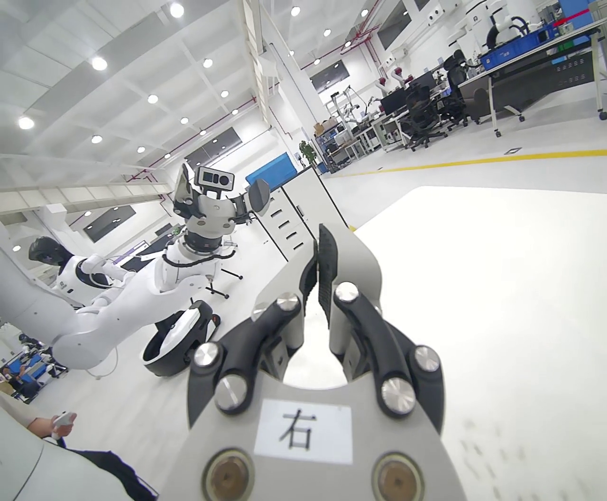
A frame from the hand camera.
The distance of the spot at (93, 357) from the matching sticker at (303, 429) is about 0.62 m.
A string stretched from the spot at (124, 314) to the spot at (465, 354) would measure 0.59 m.
From the lens, the matching sticker at (303, 429) is about 0.06 m away.
Between the spot at (393, 374) and the spot at (297, 282), the distance is 0.05 m.
From the lens, the spot at (465, 354) is about 0.24 m away.
The camera's distance to the spot at (93, 357) is greater than its distance to the spot at (297, 282) by 0.33 m.
The estimated depth of the spot at (334, 134) from the camera is 6.29 m.
The z-distance from the camera to the spot at (227, 155) is 6.62 m.
